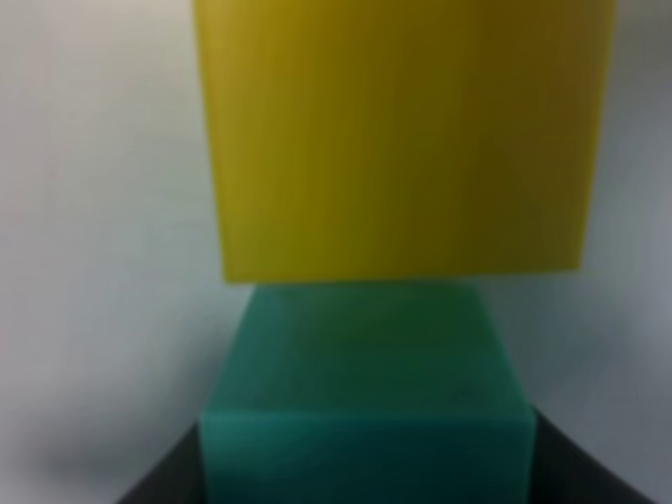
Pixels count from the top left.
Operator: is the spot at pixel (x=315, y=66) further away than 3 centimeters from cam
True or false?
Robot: True.
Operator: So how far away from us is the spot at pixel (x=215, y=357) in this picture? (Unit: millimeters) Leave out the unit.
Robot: 118
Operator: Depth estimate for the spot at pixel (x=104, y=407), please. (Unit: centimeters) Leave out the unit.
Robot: 12.0
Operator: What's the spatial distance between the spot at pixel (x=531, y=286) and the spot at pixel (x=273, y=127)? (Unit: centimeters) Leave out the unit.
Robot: 6.2
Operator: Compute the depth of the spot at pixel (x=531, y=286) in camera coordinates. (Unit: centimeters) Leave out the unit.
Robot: 11.7
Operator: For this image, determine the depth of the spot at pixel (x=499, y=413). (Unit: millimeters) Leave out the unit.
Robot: 83
